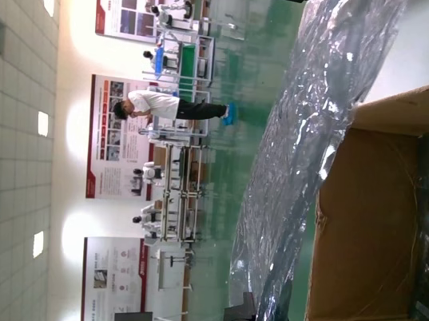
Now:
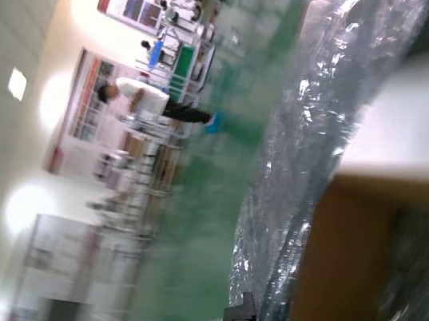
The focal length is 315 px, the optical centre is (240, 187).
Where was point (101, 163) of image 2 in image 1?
[132, 178]
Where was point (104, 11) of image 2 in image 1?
[102, 33]
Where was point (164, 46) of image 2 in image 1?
[165, 51]
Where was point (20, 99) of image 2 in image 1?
[46, 136]
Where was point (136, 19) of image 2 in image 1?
[133, 32]
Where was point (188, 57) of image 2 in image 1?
[190, 56]
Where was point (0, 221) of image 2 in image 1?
[55, 252]
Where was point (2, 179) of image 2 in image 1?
[48, 212]
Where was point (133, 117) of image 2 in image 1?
[151, 128]
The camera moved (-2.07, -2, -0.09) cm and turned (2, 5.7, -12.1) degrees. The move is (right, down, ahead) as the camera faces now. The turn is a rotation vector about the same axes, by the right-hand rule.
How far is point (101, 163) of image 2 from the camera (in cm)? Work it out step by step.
In image 1: (132, 178)
Lens distortion: small
Without the rotation = (132, 178) rotated by (-2, -5.7, 12.1) degrees = (99, 162)
Parallax in x = 99 - 101 = -2 px, too small to triangulate
Depth by eye ≈ 586.6 cm
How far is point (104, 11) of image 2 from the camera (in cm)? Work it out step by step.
In image 1: (102, 33)
Lens distortion: small
Without the rotation = (102, 33) rotated by (-2, -5.7, 12.1) degrees = (102, 11)
Parallax in x = 102 - 104 = -2 px, too small to triangulate
Depth by eye ≈ 561.9 cm
